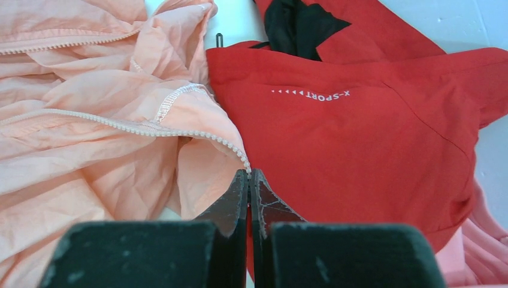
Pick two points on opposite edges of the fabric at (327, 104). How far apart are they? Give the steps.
Actual size ≈ 30.7 cm
Opposite edges: (210, 64), (474, 156)
Size in pixels = √((474 - 210)² + (156 - 64)²) = 280 px
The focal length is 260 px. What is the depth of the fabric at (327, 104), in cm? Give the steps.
Depth = focal length · actual size / size in pixels = 260 · 30.7 / 280 = 28.5 cm
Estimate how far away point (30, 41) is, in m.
0.227
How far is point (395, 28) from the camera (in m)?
0.376
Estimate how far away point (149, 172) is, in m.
0.246
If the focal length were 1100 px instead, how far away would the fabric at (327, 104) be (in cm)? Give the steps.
Depth = focal length · actual size / size in pixels = 1100 · 30.7 / 280 = 120.6 cm
